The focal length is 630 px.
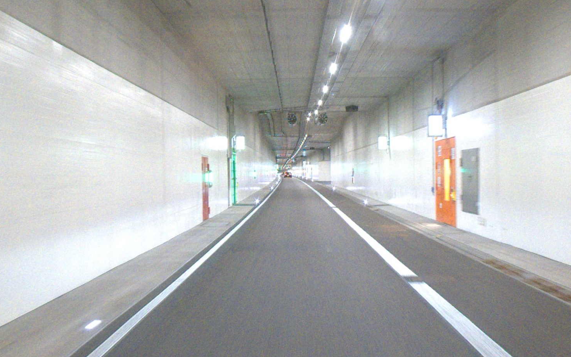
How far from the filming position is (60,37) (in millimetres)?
7987

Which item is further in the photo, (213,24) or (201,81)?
(201,81)

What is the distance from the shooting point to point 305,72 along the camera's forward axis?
888 inches

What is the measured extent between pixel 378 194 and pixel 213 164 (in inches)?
560

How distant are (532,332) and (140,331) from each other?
3.91 meters

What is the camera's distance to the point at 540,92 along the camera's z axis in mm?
11413

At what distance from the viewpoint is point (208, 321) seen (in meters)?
6.76

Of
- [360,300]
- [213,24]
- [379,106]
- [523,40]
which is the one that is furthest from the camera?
[379,106]

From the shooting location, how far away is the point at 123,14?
10.9 m

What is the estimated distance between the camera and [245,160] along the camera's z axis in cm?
3804

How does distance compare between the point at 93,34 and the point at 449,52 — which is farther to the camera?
the point at 449,52

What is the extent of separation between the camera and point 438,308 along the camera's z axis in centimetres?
723

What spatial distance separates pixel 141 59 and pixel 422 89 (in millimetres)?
12731

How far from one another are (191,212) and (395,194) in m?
13.3

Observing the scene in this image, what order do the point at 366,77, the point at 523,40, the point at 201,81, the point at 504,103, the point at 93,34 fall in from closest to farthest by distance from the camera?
the point at 93,34
the point at 523,40
the point at 504,103
the point at 201,81
the point at 366,77

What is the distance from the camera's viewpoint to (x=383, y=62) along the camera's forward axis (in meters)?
20.7

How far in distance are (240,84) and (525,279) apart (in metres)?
17.6

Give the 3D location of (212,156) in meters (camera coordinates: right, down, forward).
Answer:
(-2.57, -0.75, 22.18)

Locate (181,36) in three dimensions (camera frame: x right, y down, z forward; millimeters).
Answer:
(-2678, -3495, 16311)

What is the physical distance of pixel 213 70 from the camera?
21.6 metres

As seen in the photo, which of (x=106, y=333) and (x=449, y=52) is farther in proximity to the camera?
(x=449, y=52)

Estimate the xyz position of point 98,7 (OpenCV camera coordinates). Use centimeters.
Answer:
(-279, -243, 950)

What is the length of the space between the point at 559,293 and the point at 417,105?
15721 millimetres
